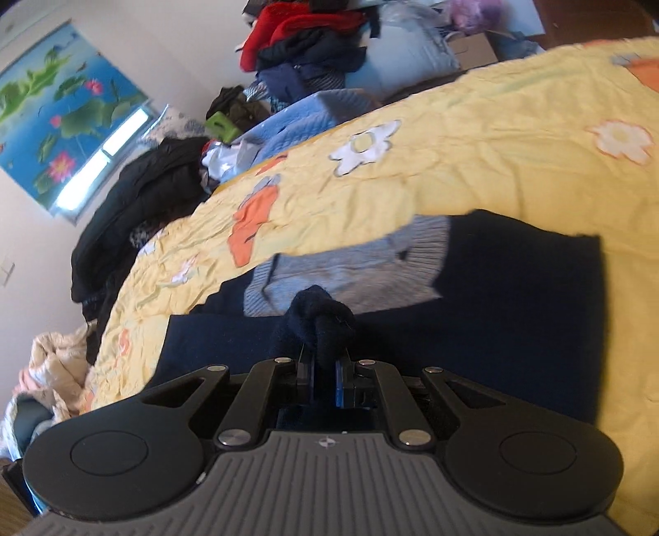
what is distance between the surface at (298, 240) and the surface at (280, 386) Roughly 24.7 cm.
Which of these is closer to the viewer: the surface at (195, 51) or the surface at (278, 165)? The surface at (278, 165).
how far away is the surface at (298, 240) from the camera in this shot Roughly 32.5 cm.
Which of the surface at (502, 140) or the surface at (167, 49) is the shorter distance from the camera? The surface at (502, 140).
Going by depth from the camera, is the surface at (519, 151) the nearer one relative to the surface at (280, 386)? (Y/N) N.
